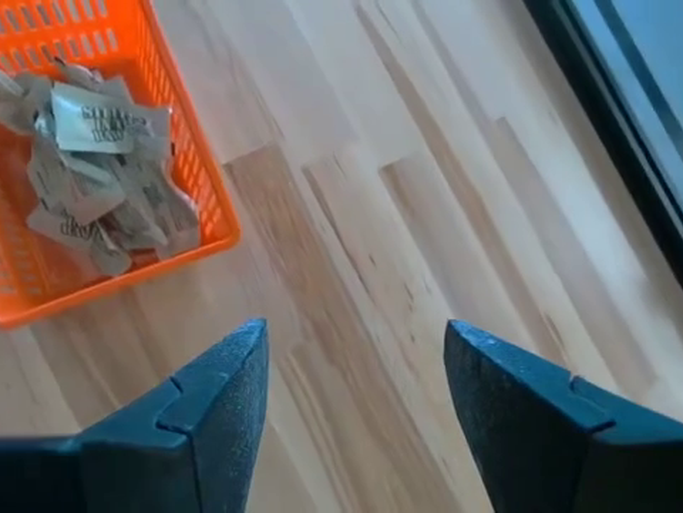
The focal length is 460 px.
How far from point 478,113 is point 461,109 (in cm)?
1.4

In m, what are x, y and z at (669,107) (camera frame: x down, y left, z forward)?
(-0.476, -1.047, 1.524)

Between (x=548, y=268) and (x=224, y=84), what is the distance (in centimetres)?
25.5

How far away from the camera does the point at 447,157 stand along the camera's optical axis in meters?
0.328

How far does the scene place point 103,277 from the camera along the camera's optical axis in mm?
248

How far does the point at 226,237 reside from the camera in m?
0.220

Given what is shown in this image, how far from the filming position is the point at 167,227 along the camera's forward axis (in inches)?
9.94

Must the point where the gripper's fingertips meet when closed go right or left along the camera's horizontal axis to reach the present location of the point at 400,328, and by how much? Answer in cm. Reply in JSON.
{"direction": "right", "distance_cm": 3.2}

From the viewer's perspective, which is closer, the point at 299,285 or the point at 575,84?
the point at 299,285

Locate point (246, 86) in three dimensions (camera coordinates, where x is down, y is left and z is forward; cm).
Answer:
(-10.9, 6.1, 29.3)

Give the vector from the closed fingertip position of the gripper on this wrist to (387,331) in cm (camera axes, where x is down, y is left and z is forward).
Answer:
(2.8, -2.4, 18.4)

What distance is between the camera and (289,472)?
26.2 centimetres

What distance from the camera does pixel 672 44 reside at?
157.4 centimetres

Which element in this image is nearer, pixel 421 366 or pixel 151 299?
pixel 151 299

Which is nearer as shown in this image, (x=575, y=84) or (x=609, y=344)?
(x=609, y=344)

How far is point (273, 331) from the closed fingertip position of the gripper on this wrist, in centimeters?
17.1

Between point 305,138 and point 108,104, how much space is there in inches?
4.61

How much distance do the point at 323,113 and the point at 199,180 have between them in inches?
4.20

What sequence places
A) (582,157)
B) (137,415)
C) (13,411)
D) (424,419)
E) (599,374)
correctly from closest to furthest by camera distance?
(137,415) → (13,411) → (424,419) → (599,374) → (582,157)

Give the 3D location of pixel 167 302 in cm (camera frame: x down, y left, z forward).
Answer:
(2.6, 9.9, 25.7)

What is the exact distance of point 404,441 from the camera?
11.24 inches

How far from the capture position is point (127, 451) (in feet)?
0.139

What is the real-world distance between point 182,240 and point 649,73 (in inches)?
69.18

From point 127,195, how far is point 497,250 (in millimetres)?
240

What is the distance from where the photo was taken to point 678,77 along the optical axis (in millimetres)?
1559

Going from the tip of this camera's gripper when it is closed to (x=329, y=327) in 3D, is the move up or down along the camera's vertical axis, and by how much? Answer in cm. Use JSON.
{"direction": "down", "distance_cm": 2.4}

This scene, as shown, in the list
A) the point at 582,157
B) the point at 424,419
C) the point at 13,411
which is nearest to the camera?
the point at 13,411
